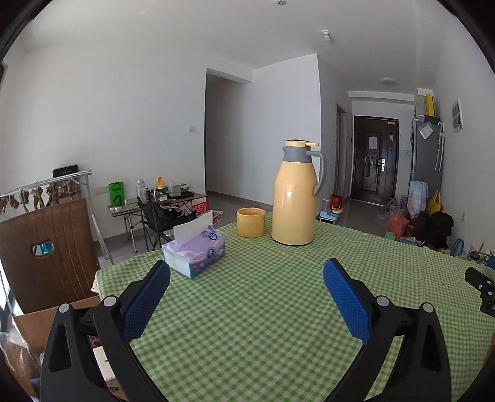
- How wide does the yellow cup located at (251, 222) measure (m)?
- 0.092 meters
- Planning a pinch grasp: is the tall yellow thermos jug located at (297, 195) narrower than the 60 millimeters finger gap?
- nope
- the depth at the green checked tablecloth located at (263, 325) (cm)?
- 27.3 centimeters
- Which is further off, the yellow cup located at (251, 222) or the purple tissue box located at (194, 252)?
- the yellow cup
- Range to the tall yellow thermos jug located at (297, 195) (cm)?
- 51.1 centimeters
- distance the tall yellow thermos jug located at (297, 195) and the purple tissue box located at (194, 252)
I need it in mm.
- 308 millimeters
